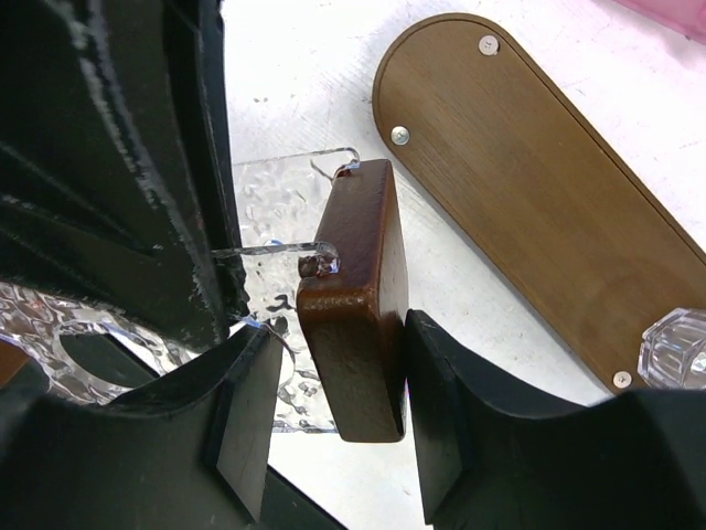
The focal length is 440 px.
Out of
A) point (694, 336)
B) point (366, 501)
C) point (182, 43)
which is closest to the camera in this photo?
point (182, 43)

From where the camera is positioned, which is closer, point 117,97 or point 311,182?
point 117,97

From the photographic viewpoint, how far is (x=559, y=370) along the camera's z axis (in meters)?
0.31

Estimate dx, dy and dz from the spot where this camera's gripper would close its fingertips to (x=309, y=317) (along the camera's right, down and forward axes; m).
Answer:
(-0.006, -0.006, -0.050)

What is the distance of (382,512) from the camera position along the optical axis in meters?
0.34

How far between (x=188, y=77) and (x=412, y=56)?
0.22 meters

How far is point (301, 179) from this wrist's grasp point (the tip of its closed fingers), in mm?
50

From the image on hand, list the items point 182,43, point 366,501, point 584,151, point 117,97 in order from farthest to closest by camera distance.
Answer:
point 366,501 > point 584,151 > point 182,43 > point 117,97

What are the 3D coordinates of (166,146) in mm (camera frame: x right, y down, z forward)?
(-33, -21, 77)

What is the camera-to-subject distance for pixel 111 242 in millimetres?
85

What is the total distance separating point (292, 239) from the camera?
0.525 feet

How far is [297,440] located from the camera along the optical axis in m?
0.34

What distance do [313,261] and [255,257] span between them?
1.4 centimetres

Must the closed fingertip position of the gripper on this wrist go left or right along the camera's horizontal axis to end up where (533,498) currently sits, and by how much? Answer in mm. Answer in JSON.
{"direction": "right", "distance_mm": 26}

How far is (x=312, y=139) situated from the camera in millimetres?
308

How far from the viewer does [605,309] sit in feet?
0.92

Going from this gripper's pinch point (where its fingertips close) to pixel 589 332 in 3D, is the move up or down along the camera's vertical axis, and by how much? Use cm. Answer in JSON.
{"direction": "down", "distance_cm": 2.7}

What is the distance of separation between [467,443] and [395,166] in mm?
253

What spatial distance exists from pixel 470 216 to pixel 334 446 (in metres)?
0.20

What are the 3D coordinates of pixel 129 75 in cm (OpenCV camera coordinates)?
(-3.3, -2.8, 6.3)

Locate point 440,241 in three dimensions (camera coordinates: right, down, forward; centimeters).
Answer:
(6.4, -1.6, 30.9)

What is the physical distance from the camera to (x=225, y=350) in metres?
0.10

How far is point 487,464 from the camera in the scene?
0.202 ft

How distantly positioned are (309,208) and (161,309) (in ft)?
0.22

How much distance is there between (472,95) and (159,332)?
9.33 inches

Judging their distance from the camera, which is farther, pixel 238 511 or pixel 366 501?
pixel 366 501
